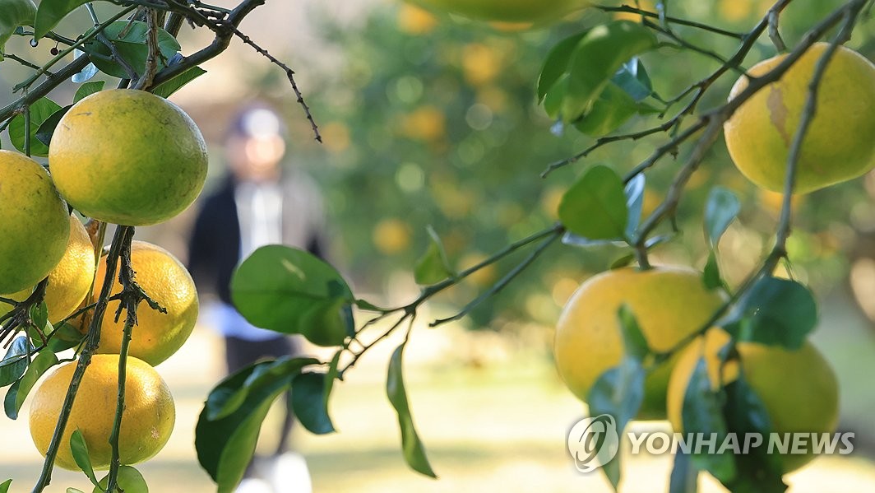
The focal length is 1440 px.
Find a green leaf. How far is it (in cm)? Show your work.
Pixel: (405, 416)
Edges: (392, 351), (421, 473)
Size in the image = √((421 - 392)² + (473 - 351)²) = 125 px
Real size ≈ 8.2 cm
Distance from the camera = focal length × real size / size in the image = 1440 × 8.2 / 125 = 94.5 cm
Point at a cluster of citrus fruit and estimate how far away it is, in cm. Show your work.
Pixel: (52, 243)
Edges: (64, 116), (108, 465)
Size in the image = √((108 - 64)² + (465 - 116)²) = 352 px
Real size ≈ 24.9 cm
Distance from the camera = focal length × real size / size in the image = 1440 × 24.9 / 352 = 101.9 cm
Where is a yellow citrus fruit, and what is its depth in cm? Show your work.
Pixel: (772, 383)
Edges: (678, 360), (835, 406)
Size in the image = √((835 - 678)² + (406 - 360)²) = 164 px
Real size ≈ 9.8 cm
Distance from the camera = focal length × real size / size in the image = 1440 × 9.8 / 164 = 86.0 cm
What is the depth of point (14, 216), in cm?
100.1
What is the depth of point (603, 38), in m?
0.842
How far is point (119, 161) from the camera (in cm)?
100.5
